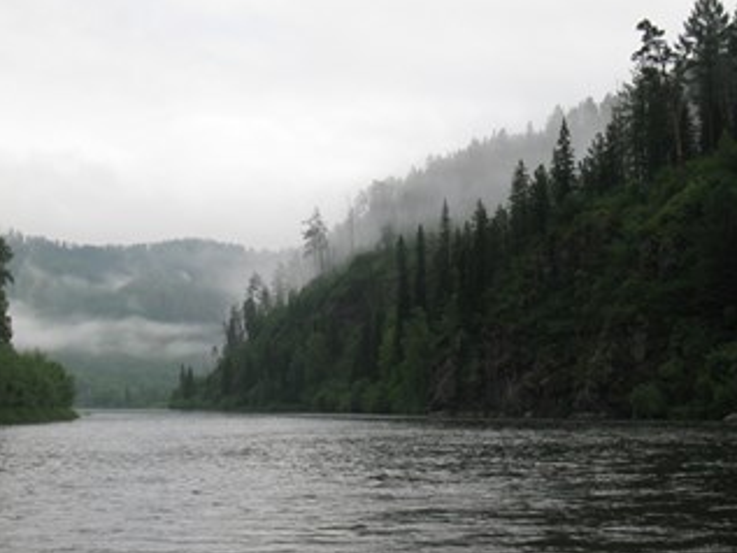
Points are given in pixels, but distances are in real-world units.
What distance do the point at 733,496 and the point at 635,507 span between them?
446cm

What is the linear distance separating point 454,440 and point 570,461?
27464 millimetres

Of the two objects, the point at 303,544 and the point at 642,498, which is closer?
the point at 303,544

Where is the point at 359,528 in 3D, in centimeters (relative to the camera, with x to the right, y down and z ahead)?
(-24, 662, 2819)

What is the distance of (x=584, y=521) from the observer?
28.5m

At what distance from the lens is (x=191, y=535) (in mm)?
27401

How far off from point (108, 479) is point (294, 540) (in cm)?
2202

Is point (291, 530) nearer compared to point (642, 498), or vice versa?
point (291, 530)

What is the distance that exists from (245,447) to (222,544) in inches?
1967

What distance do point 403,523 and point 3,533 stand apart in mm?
10390

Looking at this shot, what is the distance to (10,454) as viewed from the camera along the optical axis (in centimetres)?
6359

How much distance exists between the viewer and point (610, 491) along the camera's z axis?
36334mm

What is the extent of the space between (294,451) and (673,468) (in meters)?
27.9

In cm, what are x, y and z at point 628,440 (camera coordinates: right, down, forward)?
(1697, 1072, 7028)

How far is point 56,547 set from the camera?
25.3m

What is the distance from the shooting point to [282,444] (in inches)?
3042

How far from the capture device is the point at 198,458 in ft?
203

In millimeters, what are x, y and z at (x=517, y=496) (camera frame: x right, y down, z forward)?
(4960, 7342, 35893)

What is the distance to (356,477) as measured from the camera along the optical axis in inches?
1803

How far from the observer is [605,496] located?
114 ft
